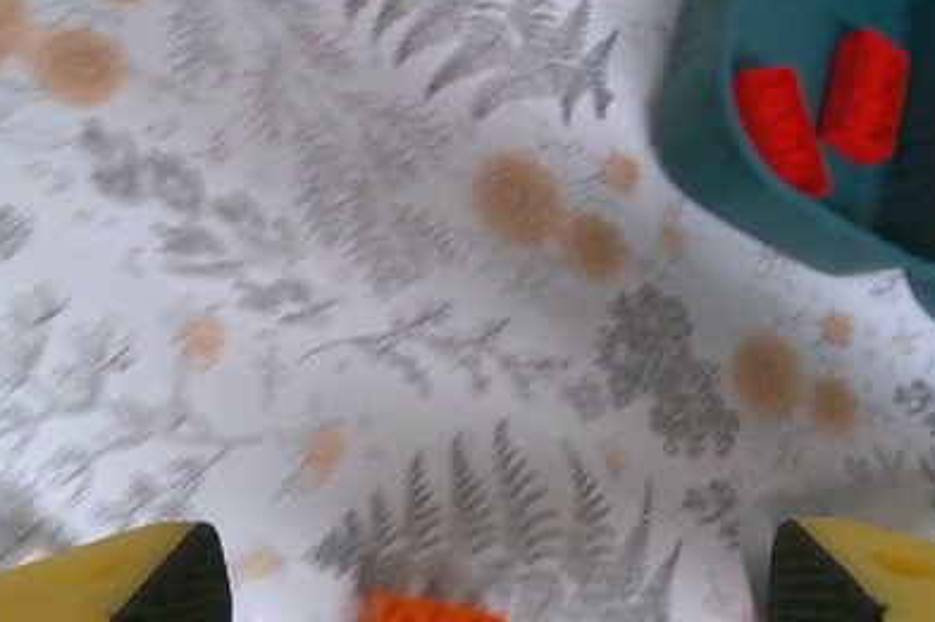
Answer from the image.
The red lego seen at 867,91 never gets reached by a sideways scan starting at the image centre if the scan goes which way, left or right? left
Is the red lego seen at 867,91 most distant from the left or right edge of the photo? left
